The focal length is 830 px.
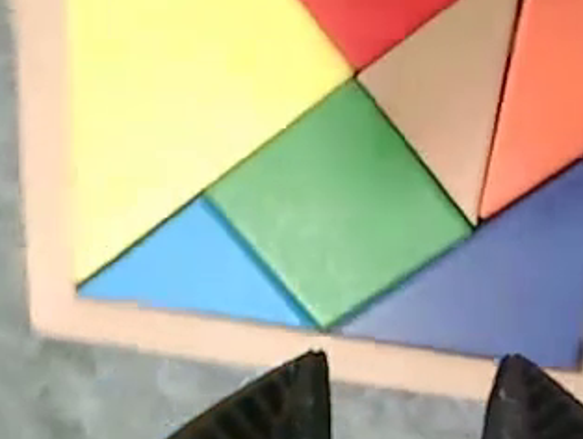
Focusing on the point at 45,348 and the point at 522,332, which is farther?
the point at 45,348

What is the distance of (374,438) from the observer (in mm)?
189

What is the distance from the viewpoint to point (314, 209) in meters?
0.166

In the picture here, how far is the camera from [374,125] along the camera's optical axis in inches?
6.16

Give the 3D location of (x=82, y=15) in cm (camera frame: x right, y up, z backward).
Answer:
(-3.8, 3.7, -16.0)

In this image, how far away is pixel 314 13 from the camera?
0.491 feet

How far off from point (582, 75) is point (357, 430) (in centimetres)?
9.4

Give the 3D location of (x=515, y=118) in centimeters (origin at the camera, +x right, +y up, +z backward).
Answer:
(4.0, 1.8, -14.9)

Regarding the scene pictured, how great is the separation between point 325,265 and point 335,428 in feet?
0.143

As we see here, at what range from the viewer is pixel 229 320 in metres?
0.180

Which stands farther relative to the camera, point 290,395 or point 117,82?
point 117,82

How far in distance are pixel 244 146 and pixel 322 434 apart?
64mm

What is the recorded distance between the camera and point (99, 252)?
178 mm

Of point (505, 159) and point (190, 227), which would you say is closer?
point (505, 159)

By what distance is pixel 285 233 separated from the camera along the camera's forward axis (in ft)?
0.557

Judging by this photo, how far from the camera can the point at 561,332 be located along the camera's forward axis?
16.4cm

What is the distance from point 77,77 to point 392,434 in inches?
3.96
